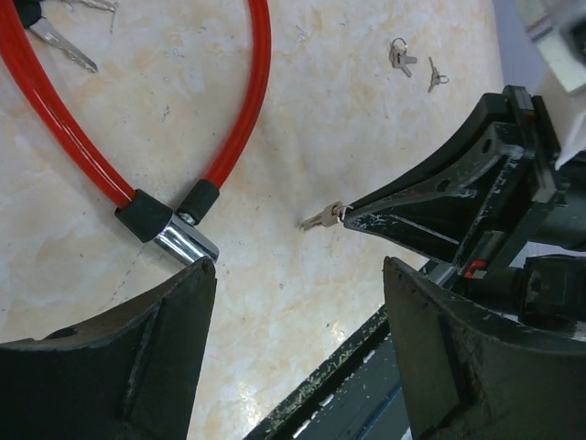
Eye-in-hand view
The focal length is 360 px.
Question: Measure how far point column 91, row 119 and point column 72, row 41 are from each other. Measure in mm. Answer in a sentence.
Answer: Going straight from point column 91, row 119 to point column 72, row 41 covers 40 mm.

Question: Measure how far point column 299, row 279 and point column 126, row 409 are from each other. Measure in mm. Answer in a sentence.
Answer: Going straight from point column 299, row 279 to point column 126, row 409 covers 223 mm.

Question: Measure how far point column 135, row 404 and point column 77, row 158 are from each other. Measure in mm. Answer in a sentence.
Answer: Going straight from point column 135, row 404 to point column 77, row 158 covers 137 mm.

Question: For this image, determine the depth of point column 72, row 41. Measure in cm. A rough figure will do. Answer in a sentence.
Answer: From where the picture was taken, point column 72, row 41 is about 19 cm away.

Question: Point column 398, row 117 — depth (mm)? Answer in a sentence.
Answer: Measured from the camera, point column 398, row 117 is 388 mm away.

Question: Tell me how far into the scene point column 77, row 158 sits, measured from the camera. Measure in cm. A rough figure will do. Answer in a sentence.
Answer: The z-distance from the camera to point column 77, row 158 is 17 cm.

